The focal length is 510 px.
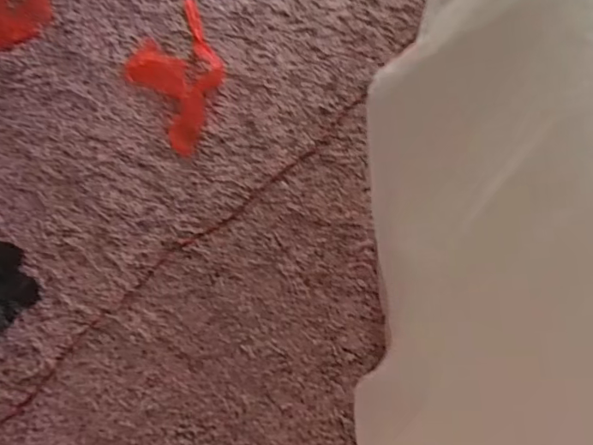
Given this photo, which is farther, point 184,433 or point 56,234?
point 56,234

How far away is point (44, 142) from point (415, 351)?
33.25 inches

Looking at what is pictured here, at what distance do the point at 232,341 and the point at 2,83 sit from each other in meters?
0.745

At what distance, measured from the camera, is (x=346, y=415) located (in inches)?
32.72

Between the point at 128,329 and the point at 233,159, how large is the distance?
37.3cm

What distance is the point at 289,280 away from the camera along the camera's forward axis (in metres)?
0.911

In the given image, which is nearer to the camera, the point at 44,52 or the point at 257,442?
the point at 257,442

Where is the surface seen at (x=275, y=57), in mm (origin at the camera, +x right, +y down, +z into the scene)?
(-45, -353, 1086)

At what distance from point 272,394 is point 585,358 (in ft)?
1.778

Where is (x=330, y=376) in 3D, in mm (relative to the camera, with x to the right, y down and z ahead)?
(57, 260, 853)

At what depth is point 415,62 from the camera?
0.611 meters

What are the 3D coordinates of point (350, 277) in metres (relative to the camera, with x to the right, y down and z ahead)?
(0.097, 0.099, 0.916)

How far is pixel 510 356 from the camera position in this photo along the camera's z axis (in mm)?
456

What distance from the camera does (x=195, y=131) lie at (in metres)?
1.025

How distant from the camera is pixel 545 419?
434 millimetres

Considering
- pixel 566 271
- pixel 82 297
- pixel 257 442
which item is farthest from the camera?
pixel 82 297

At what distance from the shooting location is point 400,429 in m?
0.560

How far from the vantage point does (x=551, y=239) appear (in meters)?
0.434

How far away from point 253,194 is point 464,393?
58.7cm

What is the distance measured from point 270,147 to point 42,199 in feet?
1.465

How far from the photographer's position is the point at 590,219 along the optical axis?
0.411 meters

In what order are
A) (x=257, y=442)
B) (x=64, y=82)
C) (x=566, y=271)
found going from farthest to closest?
1. (x=64, y=82)
2. (x=257, y=442)
3. (x=566, y=271)

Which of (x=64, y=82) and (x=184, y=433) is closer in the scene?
(x=184, y=433)
